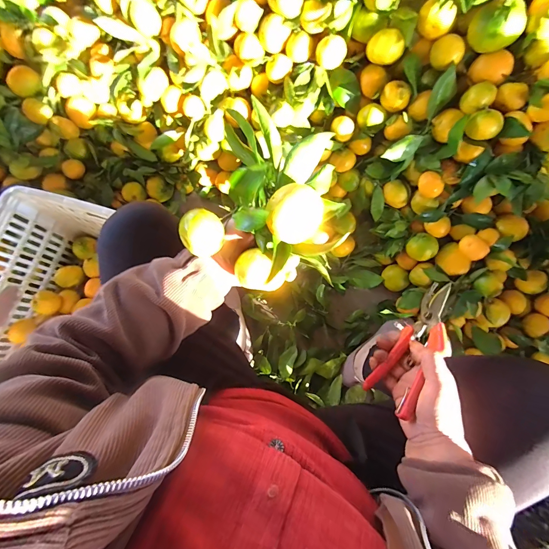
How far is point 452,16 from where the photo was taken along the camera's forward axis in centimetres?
51.2

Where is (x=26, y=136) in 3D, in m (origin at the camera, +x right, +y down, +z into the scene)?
(-0.614, -0.341, 0.736)

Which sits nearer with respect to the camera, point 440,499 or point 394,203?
point 440,499

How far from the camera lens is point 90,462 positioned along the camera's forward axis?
0.548 ft

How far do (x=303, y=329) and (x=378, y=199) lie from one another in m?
0.367

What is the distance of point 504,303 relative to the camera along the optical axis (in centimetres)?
70.0

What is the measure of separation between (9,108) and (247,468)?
96.4 cm

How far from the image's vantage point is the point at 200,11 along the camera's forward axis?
0.608m

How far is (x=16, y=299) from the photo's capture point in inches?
26.37

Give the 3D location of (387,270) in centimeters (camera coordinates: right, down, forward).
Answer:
(29.4, -1.2, 78.5)

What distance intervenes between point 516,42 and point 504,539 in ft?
2.346

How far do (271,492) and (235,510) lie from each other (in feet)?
0.082

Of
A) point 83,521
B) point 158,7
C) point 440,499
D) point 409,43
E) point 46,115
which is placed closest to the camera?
point 83,521

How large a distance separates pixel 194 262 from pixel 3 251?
1.752 ft

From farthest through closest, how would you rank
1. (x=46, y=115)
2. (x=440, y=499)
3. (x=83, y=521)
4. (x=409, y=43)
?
(x=46, y=115)
(x=409, y=43)
(x=440, y=499)
(x=83, y=521)

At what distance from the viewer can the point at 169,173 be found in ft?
2.665

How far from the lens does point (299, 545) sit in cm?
18.0

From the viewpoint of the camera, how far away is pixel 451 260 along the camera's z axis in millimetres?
694

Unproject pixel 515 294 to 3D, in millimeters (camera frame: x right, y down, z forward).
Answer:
(567, 47, 714)

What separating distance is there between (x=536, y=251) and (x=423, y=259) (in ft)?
0.762

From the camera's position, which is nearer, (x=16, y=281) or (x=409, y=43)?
(x=409, y=43)

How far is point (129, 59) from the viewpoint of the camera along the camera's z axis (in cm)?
66.6
